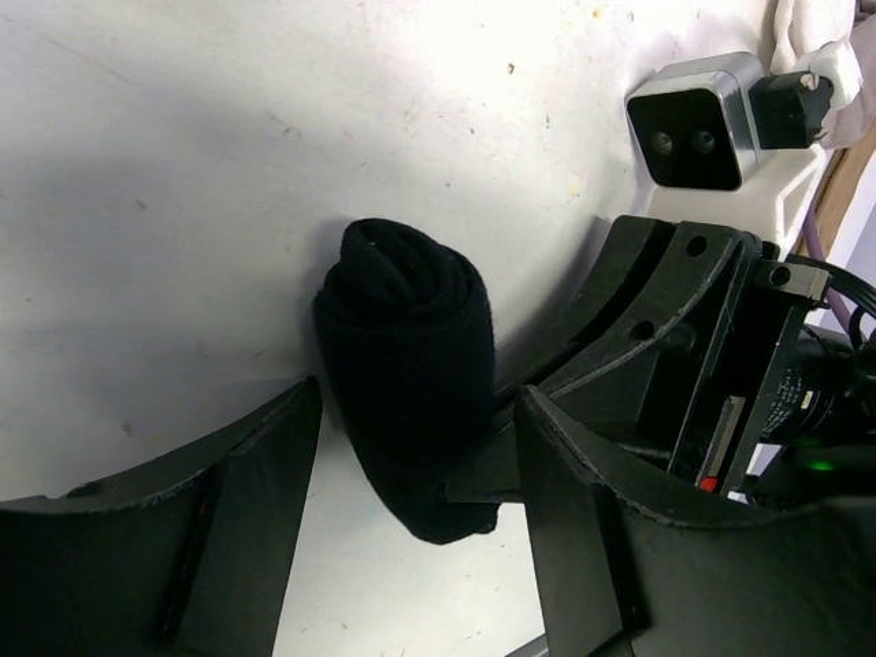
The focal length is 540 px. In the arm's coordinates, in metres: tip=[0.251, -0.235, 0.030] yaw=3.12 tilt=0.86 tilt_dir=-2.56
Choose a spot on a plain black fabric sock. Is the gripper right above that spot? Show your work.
Plain black fabric sock: at (403, 318)
Where the gripper would land: (414, 395)
Gap right in the image ≈ -0.005 m
Gap up in the image ≈ 0.025 m
Image right, in the arm's axes = (cos(yaw), sin(yaw)) = (cos(3.12), sin(3.12)) = (-1.000, 0.022)
Image up, in the arm's axes = (-sin(yaw), cos(yaw)) = (-0.022, -1.000)
Move = gap right · image right + gap up · image up = -0.005 · (-1.000, 0.022) + 0.025 · (-0.022, -1.000) = (0.004, -0.025) m
Target = tip + move = (0.251, -0.235) + (0.004, -0.025) = (0.255, -0.260) m
Length of the move = √(0.004² + (-0.025)²) = 0.025 m
Lined up (within 0.02 m)? 0.025 ≥ 0.02, so no
